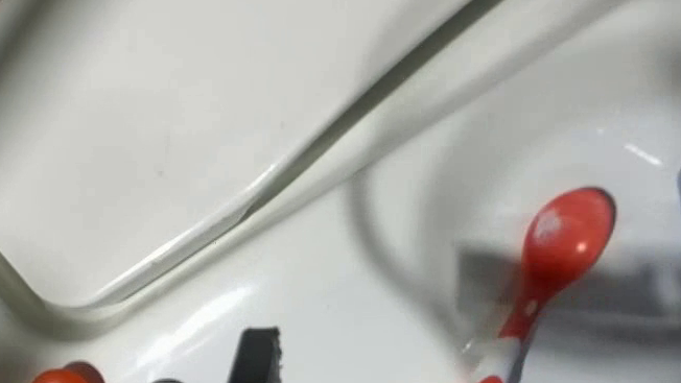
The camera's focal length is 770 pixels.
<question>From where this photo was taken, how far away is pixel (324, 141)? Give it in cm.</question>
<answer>Its depth is about 26.7cm.</answer>
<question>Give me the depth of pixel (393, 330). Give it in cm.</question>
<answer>Roughly 26.0cm from the viewpoint.</answer>
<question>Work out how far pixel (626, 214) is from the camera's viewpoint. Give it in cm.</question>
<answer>Around 24.8cm.</answer>
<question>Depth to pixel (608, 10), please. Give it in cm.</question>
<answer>About 24.4cm from the camera.</answer>
